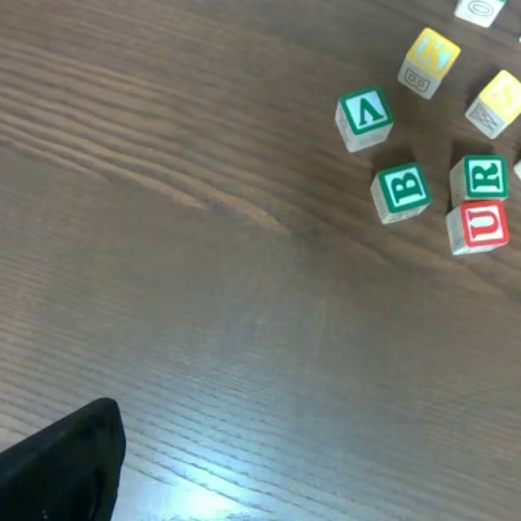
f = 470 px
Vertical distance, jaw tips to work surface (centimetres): 22.8
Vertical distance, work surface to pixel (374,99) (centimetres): 3.0
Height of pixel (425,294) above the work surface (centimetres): 0.0
